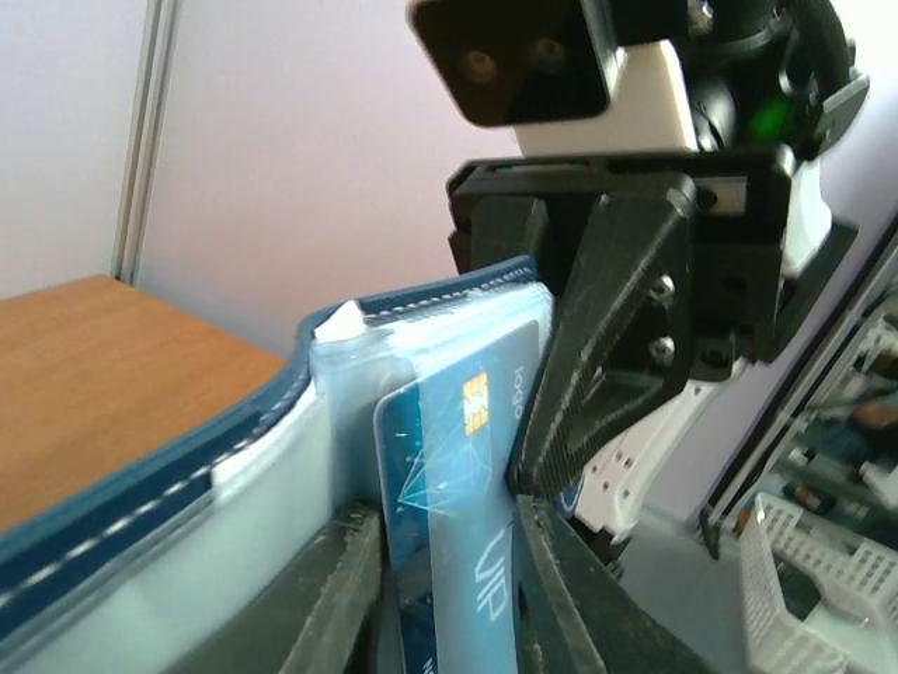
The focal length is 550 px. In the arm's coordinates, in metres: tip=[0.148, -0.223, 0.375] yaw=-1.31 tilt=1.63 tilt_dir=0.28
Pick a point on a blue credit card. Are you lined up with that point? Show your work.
Blue credit card: pixel (456, 478)
Going straight down, the gripper lands at: (448, 527)
Offset right in the image ≈ -0.002 m
Offset up in the image ≈ 0.001 m
Image right, in the arm's axes = (cos(yaw), sin(yaw)) = (cos(-1.31), sin(-1.31)) = (0.258, -0.966)
Image up, in the arm's axes = (-sin(yaw), cos(yaw)) = (0.966, 0.258)
Move = offset right · image right + offset up · image up = -0.002 · (0.258, -0.966) + 0.001 · (0.966, 0.258) = (0.000, 0.002) m
Goal = tip + move = (0.148, -0.223) + (0.000, 0.002) = (0.148, -0.221) m
Length of the move = √(0.000² + 0.002²) = 0.002 m
Lined up (within 0.02 m)? 0.002 < 0.02, so yes
